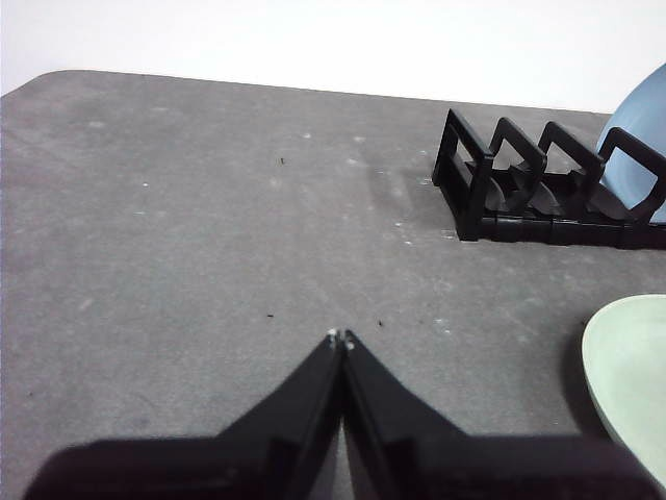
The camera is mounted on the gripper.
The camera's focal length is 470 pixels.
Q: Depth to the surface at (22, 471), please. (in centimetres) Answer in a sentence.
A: The distance between the lens and the surface at (22, 471) is 21.1 cm.
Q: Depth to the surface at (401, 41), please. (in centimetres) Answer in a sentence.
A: The distance between the lens and the surface at (401, 41) is 71.5 cm.
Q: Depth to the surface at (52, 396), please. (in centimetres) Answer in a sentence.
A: The distance between the lens and the surface at (52, 396) is 24.4 cm.
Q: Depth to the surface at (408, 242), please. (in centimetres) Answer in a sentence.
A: The distance between the lens and the surface at (408, 242) is 40.2 cm.
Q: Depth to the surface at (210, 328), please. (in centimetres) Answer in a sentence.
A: The distance between the lens and the surface at (210, 328) is 29.4 cm.
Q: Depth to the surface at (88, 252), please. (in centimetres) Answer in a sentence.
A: The distance between the lens and the surface at (88, 252) is 34.3 cm.
